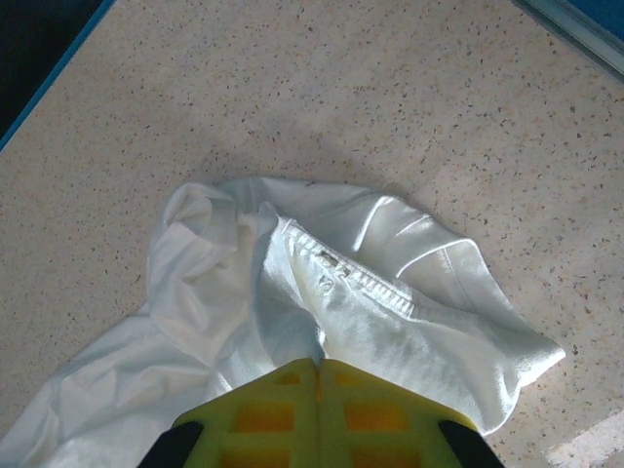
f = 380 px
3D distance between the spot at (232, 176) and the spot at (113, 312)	19 cm.
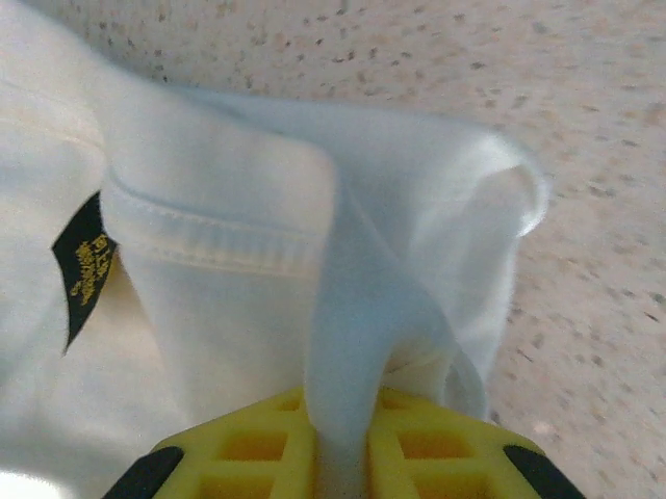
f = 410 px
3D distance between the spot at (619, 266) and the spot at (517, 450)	8 cm.
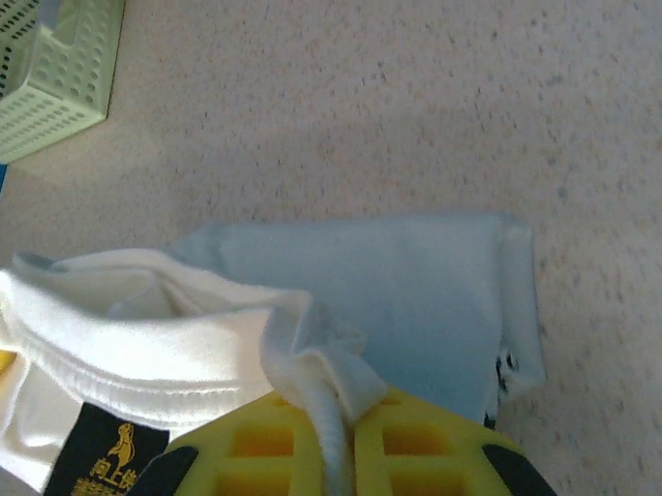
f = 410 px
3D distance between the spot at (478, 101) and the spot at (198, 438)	22 cm.
